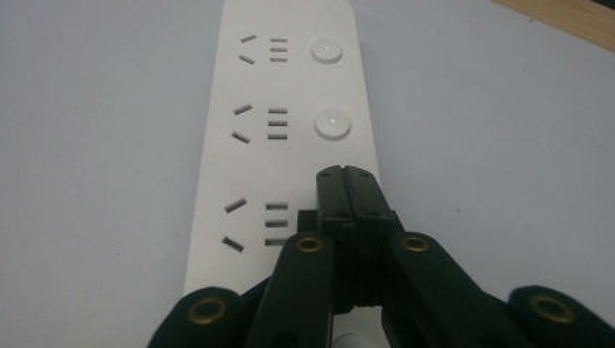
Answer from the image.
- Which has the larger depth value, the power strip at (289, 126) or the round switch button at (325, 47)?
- the round switch button
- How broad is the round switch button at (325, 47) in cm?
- 1.4 centimeters
